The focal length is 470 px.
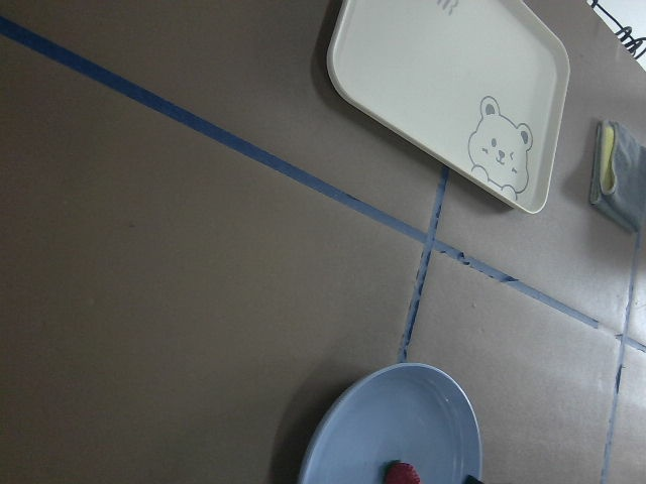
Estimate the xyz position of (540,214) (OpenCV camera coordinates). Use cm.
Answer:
(25.7, -3.6, 55.6)

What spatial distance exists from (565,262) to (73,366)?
0.544 m

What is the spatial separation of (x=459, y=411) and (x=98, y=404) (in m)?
0.316

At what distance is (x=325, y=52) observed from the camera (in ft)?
1.286

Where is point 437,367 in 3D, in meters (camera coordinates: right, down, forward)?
(0.111, 0.120, 0.457)

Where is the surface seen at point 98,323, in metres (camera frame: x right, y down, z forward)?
(-0.141, 0.049, 0.295)

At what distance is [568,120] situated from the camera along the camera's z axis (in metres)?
0.594

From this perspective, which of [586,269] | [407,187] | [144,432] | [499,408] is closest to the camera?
[144,432]

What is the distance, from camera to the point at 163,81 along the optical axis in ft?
1.046

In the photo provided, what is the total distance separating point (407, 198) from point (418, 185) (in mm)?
19

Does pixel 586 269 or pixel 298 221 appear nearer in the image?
pixel 298 221

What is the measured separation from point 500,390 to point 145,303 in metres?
0.385

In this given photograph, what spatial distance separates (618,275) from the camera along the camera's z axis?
0.653 meters

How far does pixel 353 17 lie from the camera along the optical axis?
40.7 centimetres

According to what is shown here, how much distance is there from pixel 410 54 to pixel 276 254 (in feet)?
0.768

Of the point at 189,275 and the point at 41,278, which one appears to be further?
the point at 189,275

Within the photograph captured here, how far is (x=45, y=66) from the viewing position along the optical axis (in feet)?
0.922

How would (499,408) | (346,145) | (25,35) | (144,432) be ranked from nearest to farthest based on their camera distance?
(25,35)
(144,432)
(346,145)
(499,408)

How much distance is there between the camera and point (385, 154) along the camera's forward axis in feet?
1.397

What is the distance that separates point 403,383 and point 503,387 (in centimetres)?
15.9

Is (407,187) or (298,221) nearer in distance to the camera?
(298,221)

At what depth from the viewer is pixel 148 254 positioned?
0.312 metres

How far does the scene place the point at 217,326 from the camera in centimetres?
33.7
